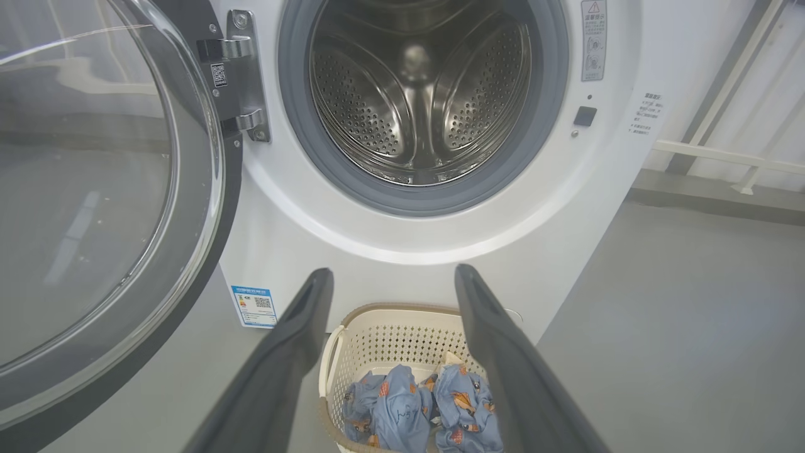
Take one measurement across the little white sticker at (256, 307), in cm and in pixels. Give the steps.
Real span ≈ 6.6 cm
Edge pixels: (236, 307), (273, 307)
Span in pixels = 273 - 236 = 37 px
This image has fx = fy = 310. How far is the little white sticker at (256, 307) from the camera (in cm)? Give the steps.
Depth = focal length * real span / span in pixels = 310 * 6.6 / 37 = 55.3 cm
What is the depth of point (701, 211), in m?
1.198
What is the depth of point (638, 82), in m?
0.327
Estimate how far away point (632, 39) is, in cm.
31.0
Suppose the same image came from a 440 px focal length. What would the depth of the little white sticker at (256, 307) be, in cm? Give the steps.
Depth = focal length * real span / span in pixels = 440 * 6.6 / 37 = 78.5 cm
